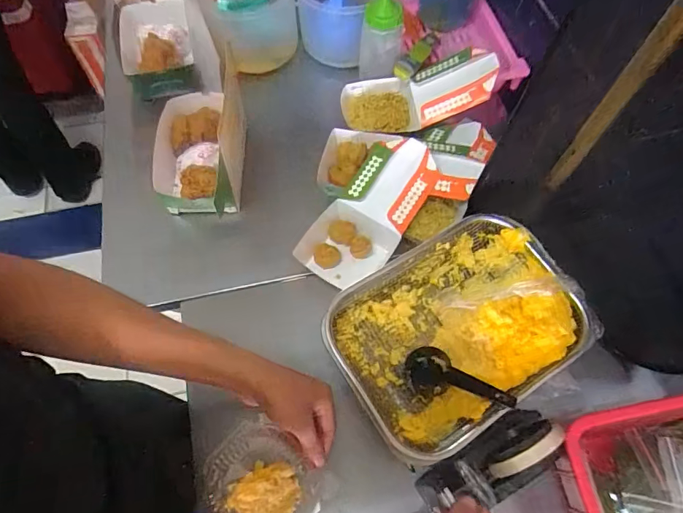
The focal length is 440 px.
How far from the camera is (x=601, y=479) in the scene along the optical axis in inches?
19.94

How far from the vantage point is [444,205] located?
2.126 ft

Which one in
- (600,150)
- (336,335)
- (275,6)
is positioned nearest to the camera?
(336,335)

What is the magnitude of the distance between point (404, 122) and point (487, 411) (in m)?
0.466

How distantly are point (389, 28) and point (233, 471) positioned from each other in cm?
65.9

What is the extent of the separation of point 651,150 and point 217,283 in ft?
2.013

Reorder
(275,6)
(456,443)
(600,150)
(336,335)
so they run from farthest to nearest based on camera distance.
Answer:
(275,6) → (600,150) → (336,335) → (456,443)

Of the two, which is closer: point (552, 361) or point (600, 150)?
point (552, 361)

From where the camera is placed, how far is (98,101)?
1.654 m

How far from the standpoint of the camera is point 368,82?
0.748 m

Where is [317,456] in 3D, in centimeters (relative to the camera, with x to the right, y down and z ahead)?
(-2.7, 22.4, 49.2)

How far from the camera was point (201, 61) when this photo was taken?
0.790 meters

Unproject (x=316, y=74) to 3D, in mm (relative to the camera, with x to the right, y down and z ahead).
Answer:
(-46, -336, 810)

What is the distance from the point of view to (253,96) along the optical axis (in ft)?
2.679

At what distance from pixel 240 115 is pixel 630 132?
0.548m

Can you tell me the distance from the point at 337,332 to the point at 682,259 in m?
0.493

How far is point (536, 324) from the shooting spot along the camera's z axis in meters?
0.518

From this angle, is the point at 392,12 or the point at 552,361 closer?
the point at 552,361

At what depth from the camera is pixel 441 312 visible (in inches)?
22.71

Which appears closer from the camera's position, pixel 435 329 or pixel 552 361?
pixel 552 361

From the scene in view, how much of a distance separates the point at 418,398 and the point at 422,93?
47.8cm

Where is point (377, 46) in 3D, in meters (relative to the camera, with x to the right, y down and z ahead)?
(0.058, -0.339, 0.709)

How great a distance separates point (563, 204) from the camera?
2.211 feet
